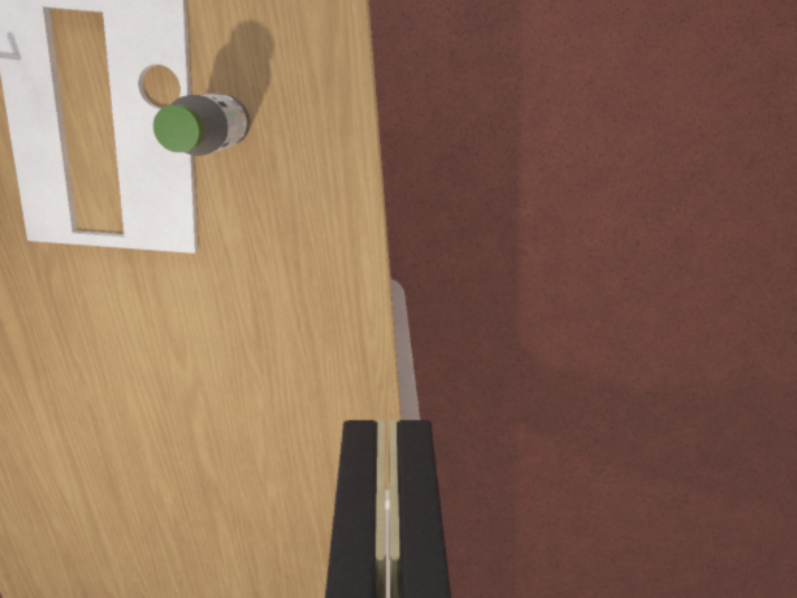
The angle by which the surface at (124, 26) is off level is 0°.
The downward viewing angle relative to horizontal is 69°.
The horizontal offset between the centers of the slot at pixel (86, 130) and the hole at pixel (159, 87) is 0.08 metres.
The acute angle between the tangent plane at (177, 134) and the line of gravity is 90°.
